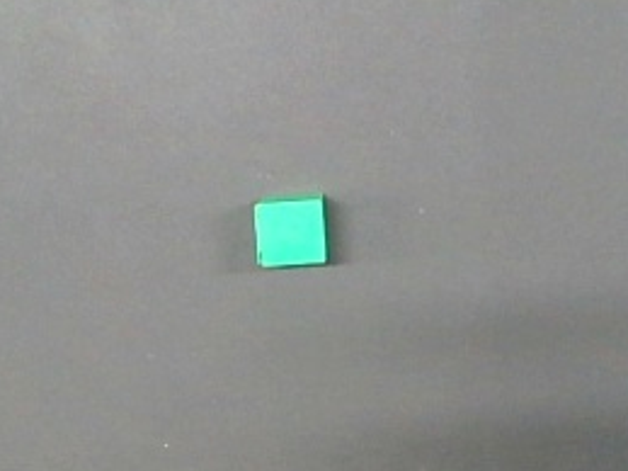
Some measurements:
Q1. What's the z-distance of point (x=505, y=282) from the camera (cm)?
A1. 55.3cm.

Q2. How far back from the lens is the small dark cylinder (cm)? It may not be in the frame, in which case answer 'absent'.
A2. absent

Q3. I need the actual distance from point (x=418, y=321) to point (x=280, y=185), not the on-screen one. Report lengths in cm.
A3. 11.5cm.

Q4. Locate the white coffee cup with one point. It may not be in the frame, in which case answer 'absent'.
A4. absent

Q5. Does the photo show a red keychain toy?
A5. No.

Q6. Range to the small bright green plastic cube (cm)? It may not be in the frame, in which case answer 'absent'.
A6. 54.5cm.

